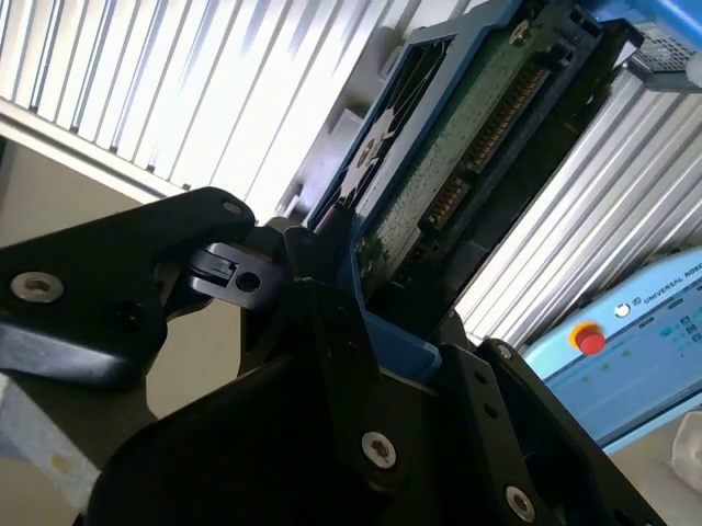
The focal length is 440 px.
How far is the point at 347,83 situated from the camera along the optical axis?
0.424 metres

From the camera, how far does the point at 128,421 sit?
0.064 metres

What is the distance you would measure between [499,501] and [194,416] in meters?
0.050

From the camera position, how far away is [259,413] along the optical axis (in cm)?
7.2

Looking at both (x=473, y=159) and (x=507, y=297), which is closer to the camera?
(x=473, y=159)

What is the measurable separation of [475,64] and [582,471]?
105 millimetres

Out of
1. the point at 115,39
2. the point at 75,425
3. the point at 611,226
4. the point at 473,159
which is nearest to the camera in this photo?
the point at 75,425

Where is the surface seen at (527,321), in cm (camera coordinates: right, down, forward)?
(21.9, 7.5, 53.4)

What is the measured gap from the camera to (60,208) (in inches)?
52.25

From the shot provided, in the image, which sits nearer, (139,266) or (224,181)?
(139,266)

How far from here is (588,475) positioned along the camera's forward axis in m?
0.089

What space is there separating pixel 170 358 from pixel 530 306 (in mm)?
1442

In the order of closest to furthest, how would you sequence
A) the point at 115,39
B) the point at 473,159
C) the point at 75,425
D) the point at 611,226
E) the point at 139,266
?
the point at 75,425 → the point at 139,266 → the point at 473,159 → the point at 115,39 → the point at 611,226

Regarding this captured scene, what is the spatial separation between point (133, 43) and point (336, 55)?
0.196 meters

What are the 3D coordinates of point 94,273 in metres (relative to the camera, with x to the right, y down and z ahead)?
(-0.044, 0.002, 0.075)

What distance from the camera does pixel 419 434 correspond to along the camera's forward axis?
8.6cm

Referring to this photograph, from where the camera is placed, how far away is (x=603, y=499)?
84 mm

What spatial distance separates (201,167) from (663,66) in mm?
450

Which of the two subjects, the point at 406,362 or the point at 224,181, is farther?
the point at 224,181

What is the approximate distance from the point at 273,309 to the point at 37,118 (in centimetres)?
46.9

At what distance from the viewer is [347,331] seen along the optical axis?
0.089 meters

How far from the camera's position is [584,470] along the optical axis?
90 millimetres

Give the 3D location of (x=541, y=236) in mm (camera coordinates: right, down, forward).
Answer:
(215, -28, 486)
